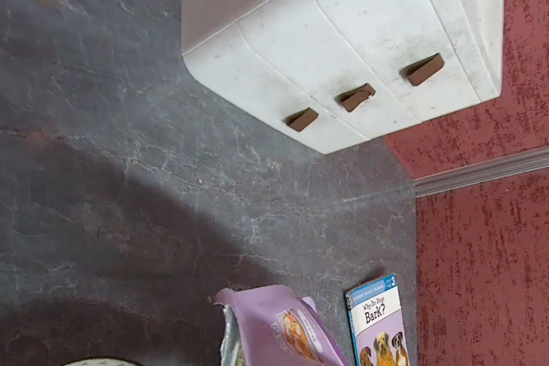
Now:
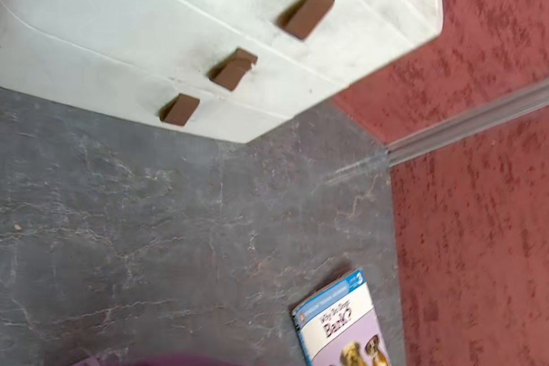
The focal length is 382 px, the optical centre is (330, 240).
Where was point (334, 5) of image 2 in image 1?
[442, 67]
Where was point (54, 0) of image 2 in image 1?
[278, 36]
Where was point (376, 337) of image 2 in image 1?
[400, 334]
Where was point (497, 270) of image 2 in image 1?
[502, 296]
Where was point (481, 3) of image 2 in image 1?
[515, 77]
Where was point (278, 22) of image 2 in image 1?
[402, 72]
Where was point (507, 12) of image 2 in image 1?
[534, 87]
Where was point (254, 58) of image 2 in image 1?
[373, 92]
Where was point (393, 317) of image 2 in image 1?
[410, 323]
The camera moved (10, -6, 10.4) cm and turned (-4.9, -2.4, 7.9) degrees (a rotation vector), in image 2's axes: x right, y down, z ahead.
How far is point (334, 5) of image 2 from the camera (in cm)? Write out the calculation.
Match in image 1: (442, 67)
Lens distortion: small, but non-square pixels can throw off triangulation
Depth ≈ 26.2 cm
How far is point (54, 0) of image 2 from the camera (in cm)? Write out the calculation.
Match in image 1: (278, 36)
Lens distortion: small, but non-square pixels can throw off triangulation
Depth ≈ 21.6 cm
